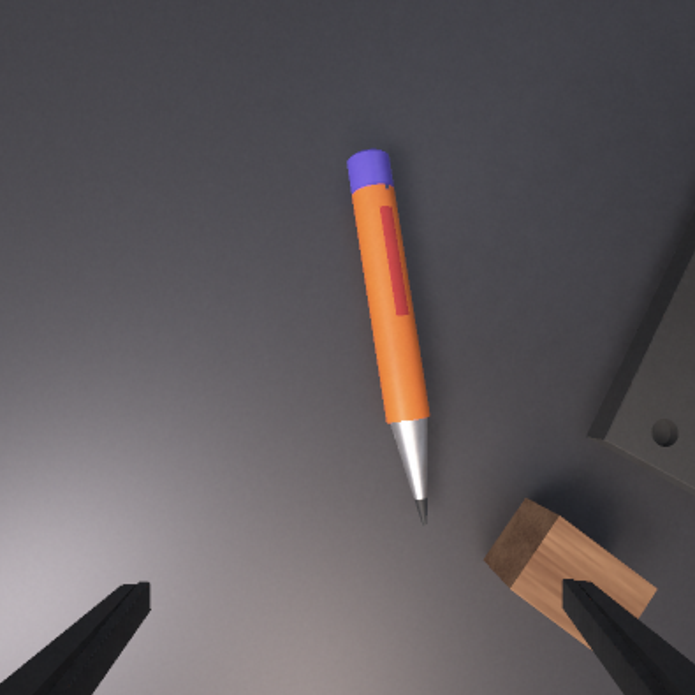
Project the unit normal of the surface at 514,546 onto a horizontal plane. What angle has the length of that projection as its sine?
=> 90°.
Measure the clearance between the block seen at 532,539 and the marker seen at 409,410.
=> 2.9 centimeters.
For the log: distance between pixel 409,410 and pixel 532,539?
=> 6.3 centimeters.
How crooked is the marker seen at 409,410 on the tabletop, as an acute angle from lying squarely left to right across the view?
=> 82°.
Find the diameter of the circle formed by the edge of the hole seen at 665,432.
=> 1.1 centimeters.
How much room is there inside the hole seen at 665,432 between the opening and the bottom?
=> 0.5 centimeters.
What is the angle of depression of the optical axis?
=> 85°.
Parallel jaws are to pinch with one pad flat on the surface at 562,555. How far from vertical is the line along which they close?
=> 0°.
